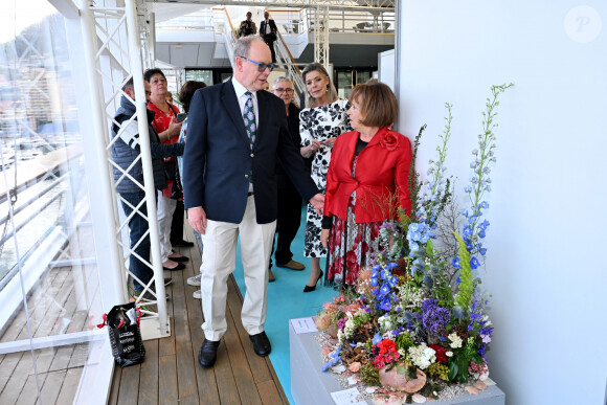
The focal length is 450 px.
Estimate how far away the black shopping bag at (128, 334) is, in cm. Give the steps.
Edges: (119, 304), (132, 365)
Real span ≈ 35.8 cm
Apparent span = sqrt((132 - 119)^2 + (365 - 304)^2) = 62 px
Depth = focal length * real span / apparent span = 450 * 35.8 / 62 = 259.8 cm
